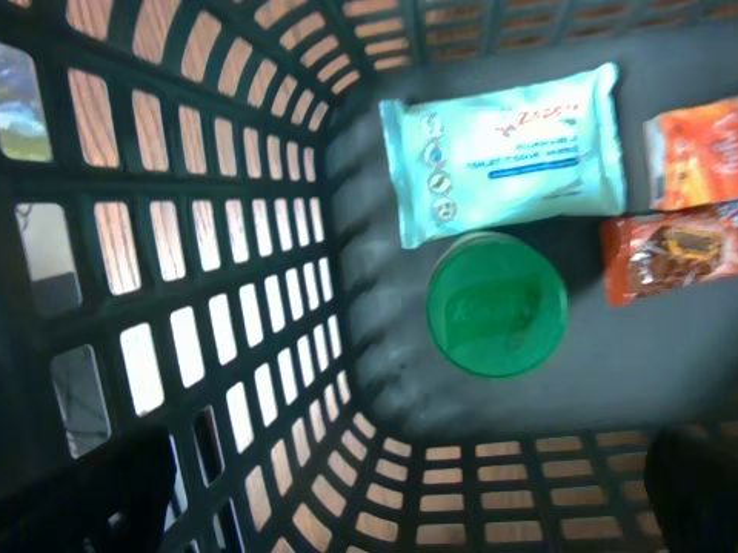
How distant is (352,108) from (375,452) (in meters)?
0.207

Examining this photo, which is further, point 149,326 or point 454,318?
point 454,318

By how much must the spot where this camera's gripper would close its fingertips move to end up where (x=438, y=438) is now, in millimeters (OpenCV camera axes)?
(39, 70, 222)

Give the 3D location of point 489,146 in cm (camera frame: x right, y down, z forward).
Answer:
(6.7, -7.1, 27.0)

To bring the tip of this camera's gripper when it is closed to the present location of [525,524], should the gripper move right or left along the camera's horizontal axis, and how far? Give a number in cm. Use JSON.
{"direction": "right", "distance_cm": 7.0}

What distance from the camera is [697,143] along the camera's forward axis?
252 millimetres

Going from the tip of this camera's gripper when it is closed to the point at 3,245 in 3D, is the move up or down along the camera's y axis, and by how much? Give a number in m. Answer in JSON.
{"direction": "up", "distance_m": 0.041}

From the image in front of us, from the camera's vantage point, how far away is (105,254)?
0.140 meters

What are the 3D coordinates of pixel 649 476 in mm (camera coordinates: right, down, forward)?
(54, 39, 92)

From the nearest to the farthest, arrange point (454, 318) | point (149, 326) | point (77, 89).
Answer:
point (77, 89) → point (149, 326) → point (454, 318)

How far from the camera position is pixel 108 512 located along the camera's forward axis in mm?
82

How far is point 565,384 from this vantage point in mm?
306

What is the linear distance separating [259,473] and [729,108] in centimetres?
29.2

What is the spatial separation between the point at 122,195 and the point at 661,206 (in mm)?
267

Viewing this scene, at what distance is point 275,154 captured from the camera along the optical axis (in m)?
0.250

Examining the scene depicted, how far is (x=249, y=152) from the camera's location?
0.224 metres

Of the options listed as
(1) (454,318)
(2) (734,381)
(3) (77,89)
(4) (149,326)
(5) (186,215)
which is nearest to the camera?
(3) (77,89)

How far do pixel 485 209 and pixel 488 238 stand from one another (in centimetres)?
5.3

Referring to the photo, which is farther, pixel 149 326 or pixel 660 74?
pixel 660 74

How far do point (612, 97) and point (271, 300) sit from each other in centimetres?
22.4

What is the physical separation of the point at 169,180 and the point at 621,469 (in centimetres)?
26.1

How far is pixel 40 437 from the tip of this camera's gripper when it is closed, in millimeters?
81

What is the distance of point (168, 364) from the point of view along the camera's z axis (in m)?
0.161

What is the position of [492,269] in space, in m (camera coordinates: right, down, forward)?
(0.057, -0.003, 0.226)

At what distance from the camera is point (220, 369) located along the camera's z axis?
0.189 m

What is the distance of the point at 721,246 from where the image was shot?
0.267m

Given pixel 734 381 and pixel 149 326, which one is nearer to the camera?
pixel 149 326
